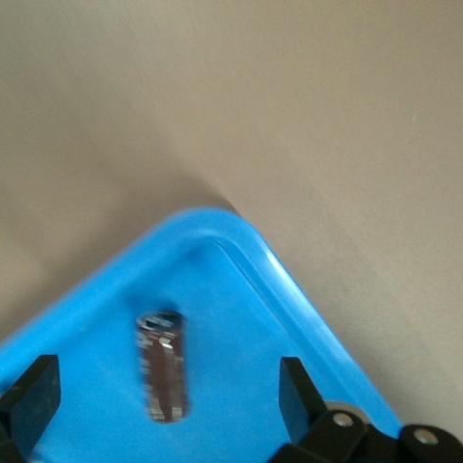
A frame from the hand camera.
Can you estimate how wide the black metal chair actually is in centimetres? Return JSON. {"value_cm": null}
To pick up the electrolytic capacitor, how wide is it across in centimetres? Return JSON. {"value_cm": 2.5}
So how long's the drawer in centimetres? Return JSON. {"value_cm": null}
